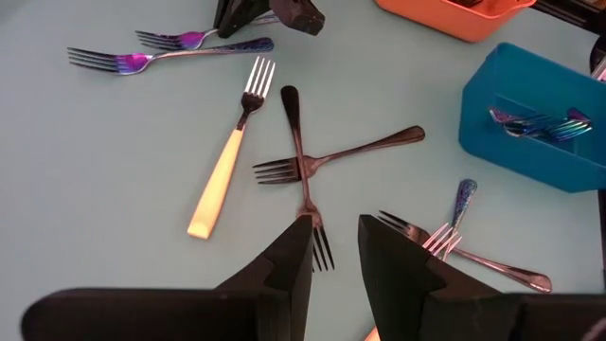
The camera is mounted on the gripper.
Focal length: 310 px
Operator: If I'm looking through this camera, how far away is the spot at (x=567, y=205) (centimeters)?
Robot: It's 36.8cm away.
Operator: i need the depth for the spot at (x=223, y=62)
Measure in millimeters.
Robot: Looks like 342mm.
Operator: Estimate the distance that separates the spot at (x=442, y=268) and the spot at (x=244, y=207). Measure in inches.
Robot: I get 9.4in.
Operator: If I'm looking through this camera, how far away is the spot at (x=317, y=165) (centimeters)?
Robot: Approximately 31.7cm.
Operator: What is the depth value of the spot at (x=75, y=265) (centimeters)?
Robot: Approximately 24.4cm.
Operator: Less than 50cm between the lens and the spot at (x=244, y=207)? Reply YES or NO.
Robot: YES
